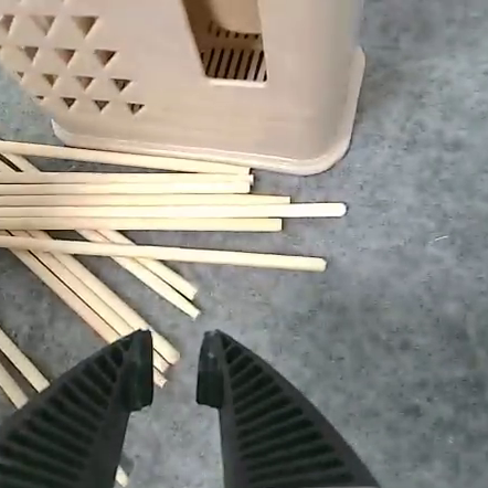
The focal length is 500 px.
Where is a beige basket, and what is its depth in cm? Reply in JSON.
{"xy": [195, 77], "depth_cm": 17.8}
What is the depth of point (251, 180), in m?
0.22
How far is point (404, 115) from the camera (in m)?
0.22
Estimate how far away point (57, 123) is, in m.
0.24
